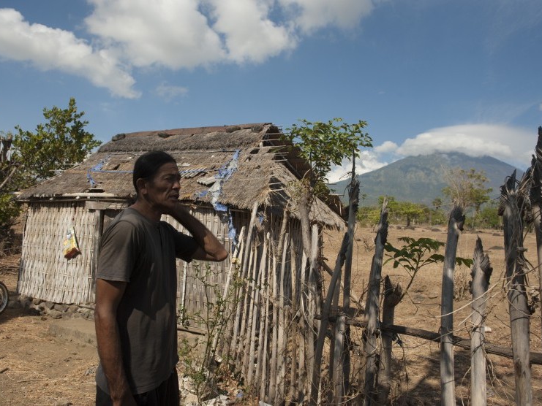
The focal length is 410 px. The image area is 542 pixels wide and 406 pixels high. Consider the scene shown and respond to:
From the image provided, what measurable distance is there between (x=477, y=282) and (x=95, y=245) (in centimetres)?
710

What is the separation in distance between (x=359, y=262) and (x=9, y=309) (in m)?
10.9

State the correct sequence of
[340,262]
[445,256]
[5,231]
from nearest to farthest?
1. [445,256]
2. [340,262]
3. [5,231]

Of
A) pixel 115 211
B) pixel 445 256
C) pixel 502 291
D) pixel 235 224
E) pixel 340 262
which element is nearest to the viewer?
pixel 502 291

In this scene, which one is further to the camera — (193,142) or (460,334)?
(193,142)

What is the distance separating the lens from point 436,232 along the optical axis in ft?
97.4

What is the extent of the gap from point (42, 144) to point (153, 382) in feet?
36.8

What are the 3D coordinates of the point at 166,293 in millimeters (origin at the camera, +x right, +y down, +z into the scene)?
(-508, 443, 1971)

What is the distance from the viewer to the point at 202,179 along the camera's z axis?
6.97 m

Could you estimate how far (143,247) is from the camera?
6.05 ft

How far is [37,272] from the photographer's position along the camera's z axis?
28.0 feet

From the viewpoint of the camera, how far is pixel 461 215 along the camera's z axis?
93.9 inches

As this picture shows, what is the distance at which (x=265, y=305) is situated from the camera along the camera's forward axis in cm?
437

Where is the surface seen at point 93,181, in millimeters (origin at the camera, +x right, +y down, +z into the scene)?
(-3601, -439, 8247)

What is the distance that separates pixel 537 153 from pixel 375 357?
1.78 metres

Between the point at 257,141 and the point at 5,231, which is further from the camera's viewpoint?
the point at 5,231

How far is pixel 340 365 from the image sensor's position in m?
3.18

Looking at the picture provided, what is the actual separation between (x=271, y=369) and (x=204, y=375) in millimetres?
812

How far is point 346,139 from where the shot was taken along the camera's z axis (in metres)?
3.77

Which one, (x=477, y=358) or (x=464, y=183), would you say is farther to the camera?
(x=464, y=183)

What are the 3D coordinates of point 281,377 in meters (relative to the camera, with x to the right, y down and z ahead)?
(0.11, 1.69, 3.92)

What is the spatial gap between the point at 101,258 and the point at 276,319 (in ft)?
8.73

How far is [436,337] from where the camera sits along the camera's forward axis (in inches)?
102
